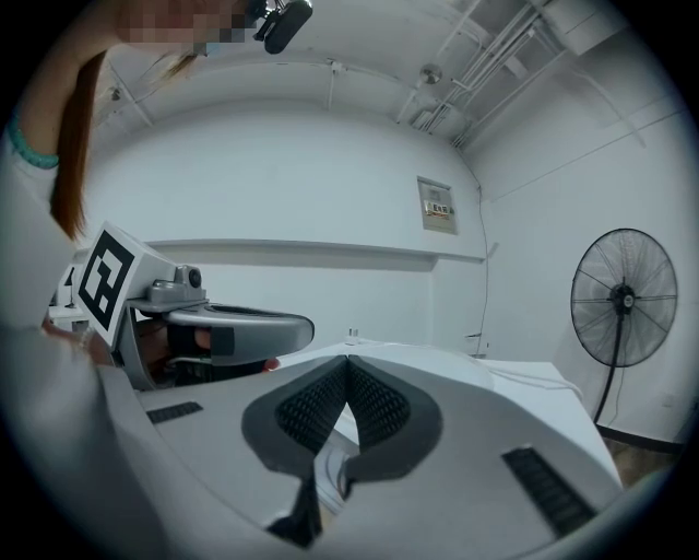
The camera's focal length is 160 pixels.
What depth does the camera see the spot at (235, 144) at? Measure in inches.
I'd estimate 38.7 inches.

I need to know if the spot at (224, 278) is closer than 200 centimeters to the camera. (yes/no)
Yes

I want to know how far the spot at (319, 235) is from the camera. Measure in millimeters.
1090 millimeters, roughly.

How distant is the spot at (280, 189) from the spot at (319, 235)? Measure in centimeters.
Best guess: 45.3 centimeters.

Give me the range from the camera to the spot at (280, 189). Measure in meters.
It's 1.050 meters away.

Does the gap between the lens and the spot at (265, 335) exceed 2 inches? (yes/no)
Yes

